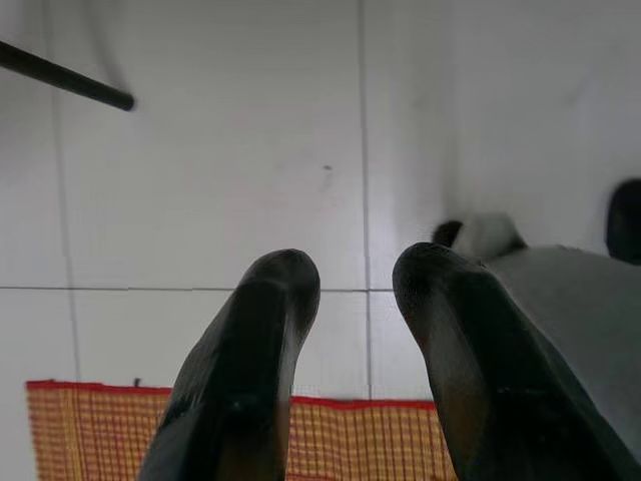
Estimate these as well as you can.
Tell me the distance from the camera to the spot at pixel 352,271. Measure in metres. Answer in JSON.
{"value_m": 0.67}

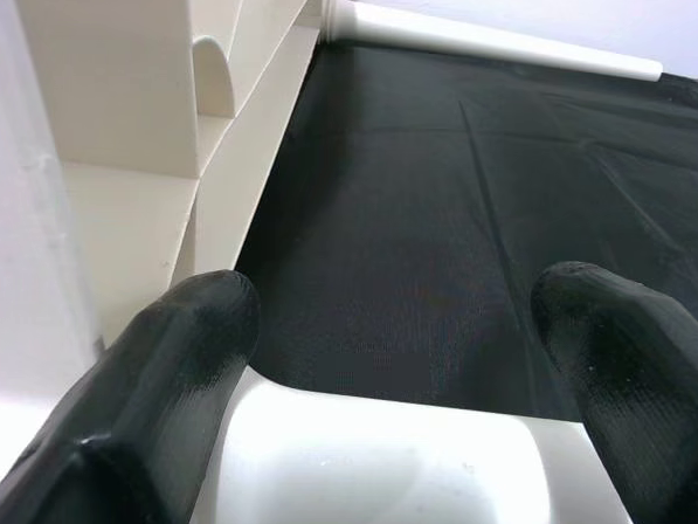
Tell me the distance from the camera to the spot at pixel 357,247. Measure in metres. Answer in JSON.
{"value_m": 0.22}

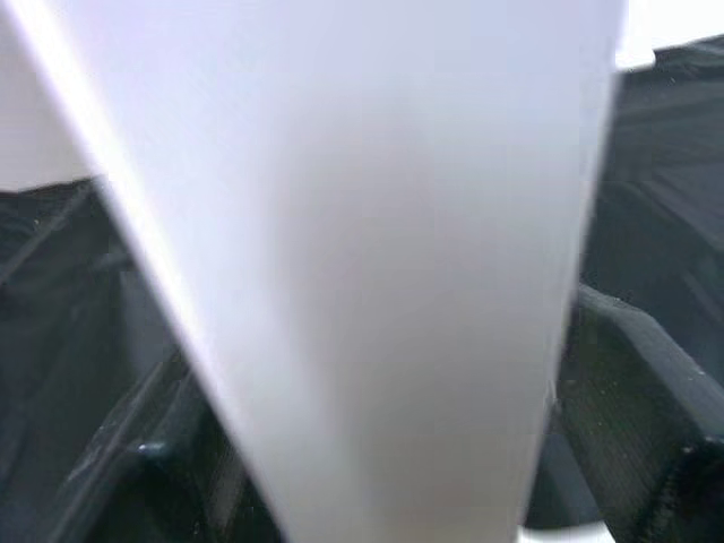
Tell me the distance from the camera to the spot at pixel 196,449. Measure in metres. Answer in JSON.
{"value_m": 0.06}

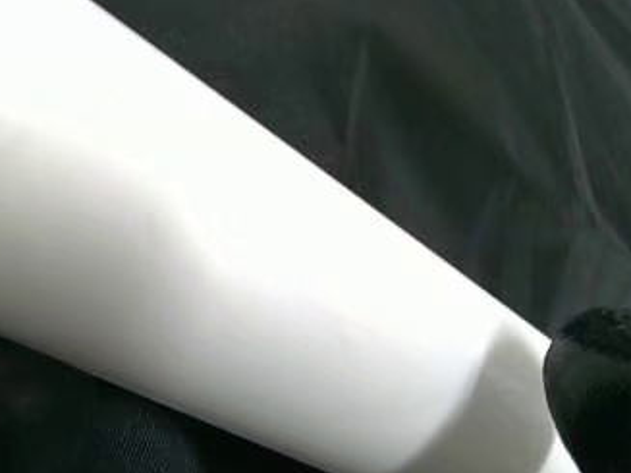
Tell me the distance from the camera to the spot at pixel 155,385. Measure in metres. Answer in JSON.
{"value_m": 0.09}

